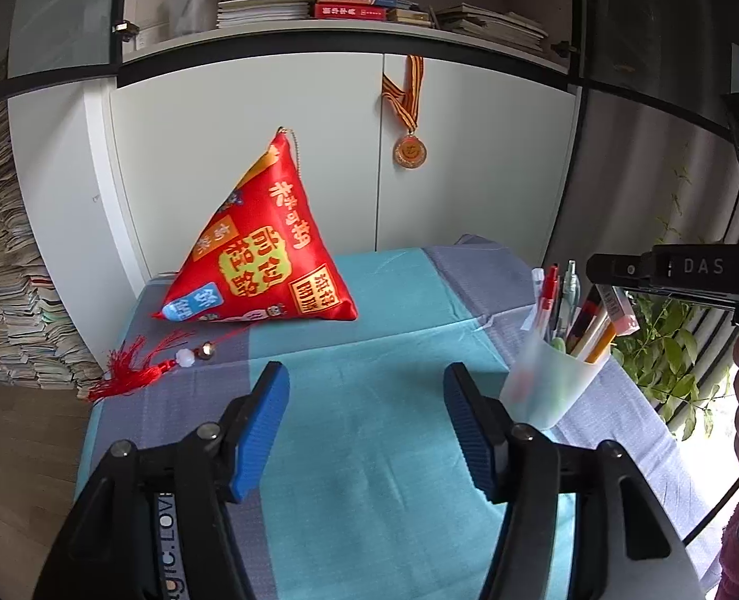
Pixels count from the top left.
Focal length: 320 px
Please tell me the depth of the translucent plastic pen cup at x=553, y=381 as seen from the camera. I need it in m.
Around 0.210 meters.

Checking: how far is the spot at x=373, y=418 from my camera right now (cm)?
Around 26.2 centimeters.

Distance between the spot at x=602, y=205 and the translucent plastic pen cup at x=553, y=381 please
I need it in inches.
Around 29.3 inches.

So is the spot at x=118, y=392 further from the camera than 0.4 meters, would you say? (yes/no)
No.

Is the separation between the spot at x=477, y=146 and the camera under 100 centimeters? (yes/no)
Yes.

